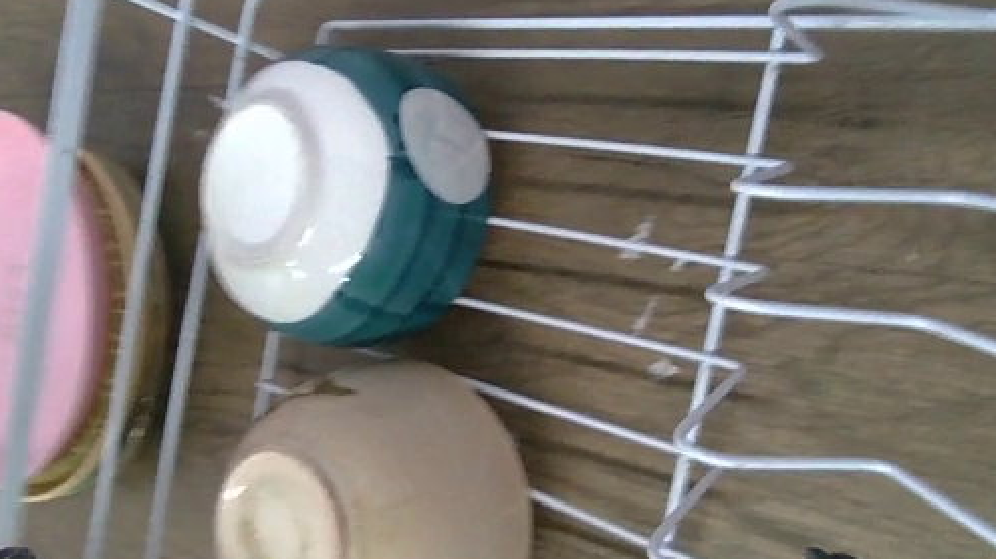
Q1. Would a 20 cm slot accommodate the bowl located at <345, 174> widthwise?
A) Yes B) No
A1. A)

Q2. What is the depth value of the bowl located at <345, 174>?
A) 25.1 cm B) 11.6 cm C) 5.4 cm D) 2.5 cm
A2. A)

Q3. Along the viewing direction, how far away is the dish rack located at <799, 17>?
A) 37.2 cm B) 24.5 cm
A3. B)

